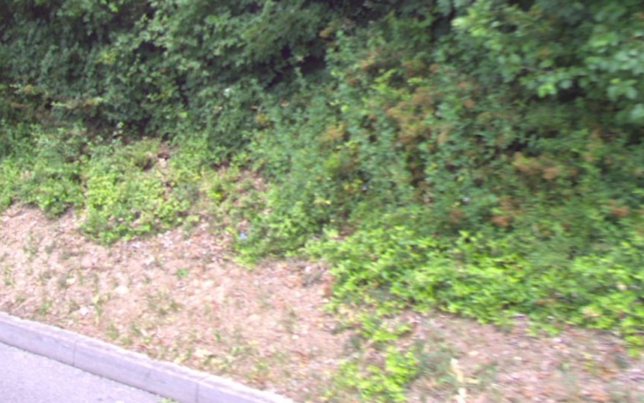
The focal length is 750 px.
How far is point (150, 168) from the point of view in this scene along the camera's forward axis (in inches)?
245

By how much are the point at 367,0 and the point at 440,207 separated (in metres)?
3.03

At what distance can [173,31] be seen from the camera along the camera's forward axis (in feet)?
18.9

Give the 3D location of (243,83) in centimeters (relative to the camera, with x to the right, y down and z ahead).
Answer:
(-62, -91, 587)

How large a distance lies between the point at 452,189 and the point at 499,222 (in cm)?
37

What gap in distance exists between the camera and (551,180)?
4.28 m

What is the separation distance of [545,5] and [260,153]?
7.37 feet

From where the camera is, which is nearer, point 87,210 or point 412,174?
point 412,174

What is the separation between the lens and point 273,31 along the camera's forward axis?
5318 mm

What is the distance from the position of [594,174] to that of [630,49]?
2.07 feet

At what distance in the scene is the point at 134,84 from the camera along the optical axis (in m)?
6.33

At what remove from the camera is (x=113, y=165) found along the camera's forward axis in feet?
19.8

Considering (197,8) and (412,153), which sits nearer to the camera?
(412,153)

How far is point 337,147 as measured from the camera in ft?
15.2

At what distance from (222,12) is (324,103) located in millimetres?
1103

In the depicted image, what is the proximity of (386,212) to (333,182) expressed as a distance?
0.36 m

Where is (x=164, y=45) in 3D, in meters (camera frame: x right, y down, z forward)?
(-1.41, -1.37, 6.59)

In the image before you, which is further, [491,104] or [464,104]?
[491,104]

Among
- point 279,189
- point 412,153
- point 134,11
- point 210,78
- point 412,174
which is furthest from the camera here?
point 134,11

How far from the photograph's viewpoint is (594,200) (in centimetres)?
421

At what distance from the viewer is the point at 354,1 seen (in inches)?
225

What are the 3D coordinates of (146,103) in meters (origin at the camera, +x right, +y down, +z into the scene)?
(-1.62, -0.87, 6.75)

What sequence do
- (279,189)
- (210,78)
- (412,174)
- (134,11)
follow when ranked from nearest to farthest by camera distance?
1. (412,174)
2. (279,189)
3. (210,78)
4. (134,11)
